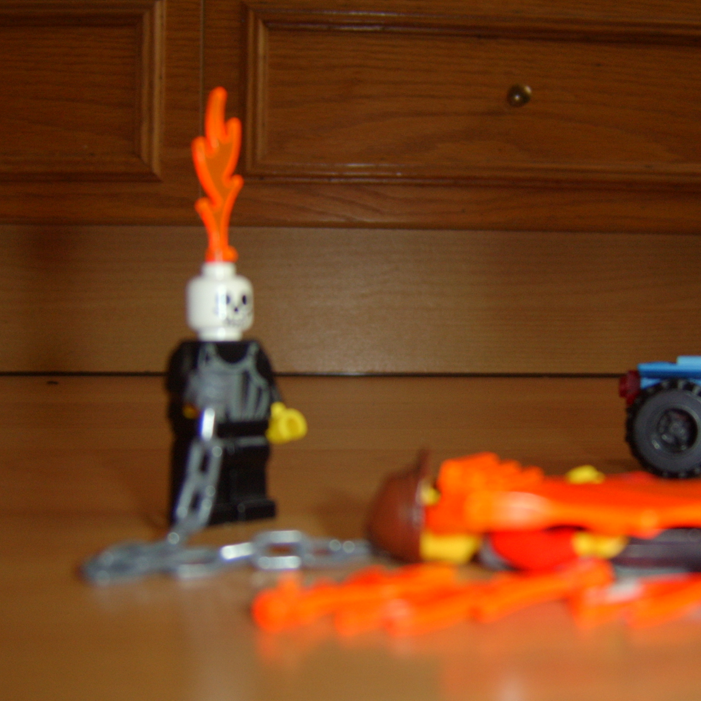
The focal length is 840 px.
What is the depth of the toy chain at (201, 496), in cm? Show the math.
Edge pixels: (92, 557), (369, 557)
Real size ≈ 3.6 cm
Apparent size = 369 − 92 = 277 px
Distance = focal length × real size / apparent size = 840 × 3.6 / 277 = 10.9 cm
